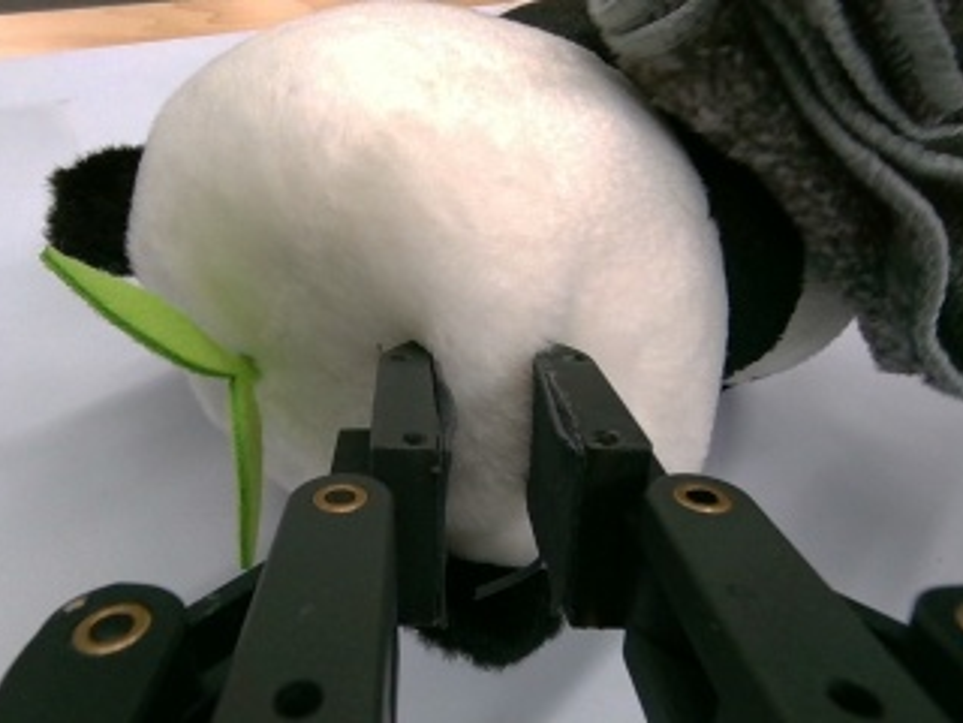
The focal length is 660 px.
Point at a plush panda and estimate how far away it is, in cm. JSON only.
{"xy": [407, 179], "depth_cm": 9.9}
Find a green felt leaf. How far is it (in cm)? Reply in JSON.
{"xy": [133, 308], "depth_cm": 10.5}
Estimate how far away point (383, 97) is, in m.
0.108
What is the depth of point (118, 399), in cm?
19.0
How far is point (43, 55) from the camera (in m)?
0.281
